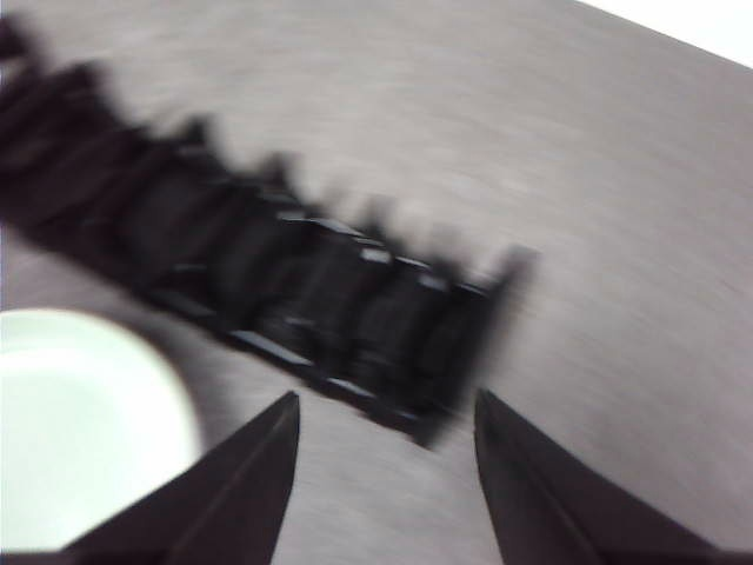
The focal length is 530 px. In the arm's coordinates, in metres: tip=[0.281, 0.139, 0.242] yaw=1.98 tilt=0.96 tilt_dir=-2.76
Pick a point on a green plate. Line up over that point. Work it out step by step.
Green plate: at (82, 417)
Where the gripper would land: (366, 544)
Gap right in the image ~ -0.172 m
Gap up in the image ~ 0.064 m
Image right, in the arm's axes = (cos(yaw), sin(yaw)) = (cos(1.98), sin(1.98)) = (-0.398, 0.917)
Image up, in the arm's axes = (-sin(yaw), cos(yaw)) = (-0.917, -0.398)
Move = gap right * image right + gap up * image up = -0.172 * (-0.398, 0.917) + 0.064 * (-0.917, -0.398) = (0.010, -0.183) m
Goal = tip + move = (0.281, 0.139) + (0.010, -0.183) = (0.291, -0.044) m
Distance to move = sqrt(0.010**2 + (-0.183)**2) = 0.183 m
Already lined up (within 0.02 m)? 0.183 >= 0.02, so no
